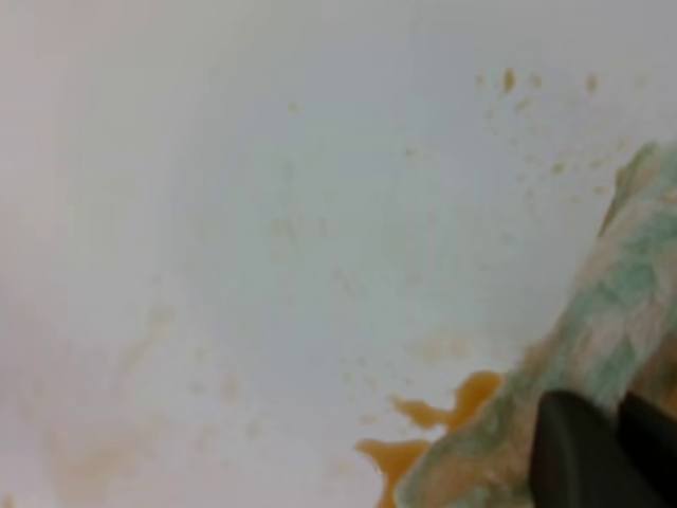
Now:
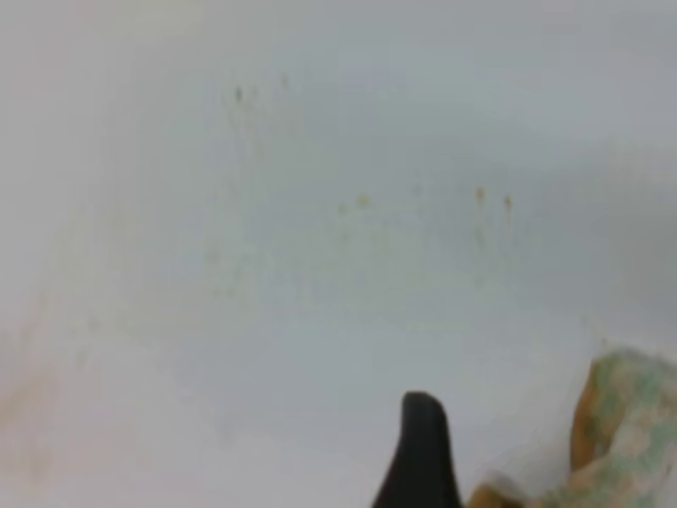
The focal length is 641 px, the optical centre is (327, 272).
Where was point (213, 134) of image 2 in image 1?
[444, 135]
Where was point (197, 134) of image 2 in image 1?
[418, 125]
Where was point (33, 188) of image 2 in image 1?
[141, 126]
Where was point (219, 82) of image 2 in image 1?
[473, 34]
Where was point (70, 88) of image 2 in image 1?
out of view
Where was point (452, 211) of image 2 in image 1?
out of view
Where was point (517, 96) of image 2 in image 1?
out of view
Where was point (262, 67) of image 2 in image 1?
[555, 34]
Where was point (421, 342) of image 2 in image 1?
out of view
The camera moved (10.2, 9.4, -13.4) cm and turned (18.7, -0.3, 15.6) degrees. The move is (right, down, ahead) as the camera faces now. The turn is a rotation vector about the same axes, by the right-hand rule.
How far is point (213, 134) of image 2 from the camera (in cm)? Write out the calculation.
In image 1: (444, 135)
Lens distortion: small
Without the rotation = (444, 135) rotated by (-18.7, 0.3, -15.6) degrees = (433, 318)
Parallax in x = 433 - 213 = 220 px
Pixels from centre = 433 - 327 = 106 px
Depth = (focal length × move right - pixels from centre × move ahead) / parallax = (641 × 10.2 - 106 × (-13.4)) / 220 = (6538.2 - (-1420.4)) / 220 = 7958.6 / 220 = 36.2 cm
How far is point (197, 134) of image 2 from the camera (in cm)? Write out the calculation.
In image 1: (418, 125)
Lens distortion: small
Without the rotation = (418, 125) rotated by (-18.7, 0.3, -15.6) degrees = (405, 315)
Parallax in x = 405 - 197 = 208 px
Pixels from centre = 405 - 327 = 78 px
Depth = (focal length × move right - pixels from centre × move ahead) / parallax = (641 × 10.2 - 78 × (-13.4)) / 208 = (6538.2 - (-1045.2)) / 208 = 7583.4 / 208 = 36.5 cm
